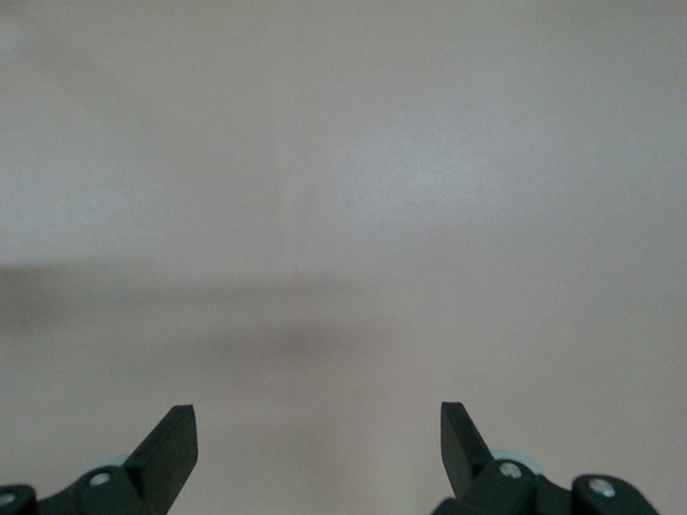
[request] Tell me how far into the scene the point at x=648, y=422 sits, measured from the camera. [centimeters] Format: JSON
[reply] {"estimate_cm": 63.8}
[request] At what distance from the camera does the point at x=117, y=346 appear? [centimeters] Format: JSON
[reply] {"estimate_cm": 66.5}
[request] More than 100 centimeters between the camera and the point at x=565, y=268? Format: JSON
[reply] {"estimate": false}
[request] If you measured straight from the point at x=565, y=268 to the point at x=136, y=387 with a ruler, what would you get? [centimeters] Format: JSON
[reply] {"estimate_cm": 70.0}
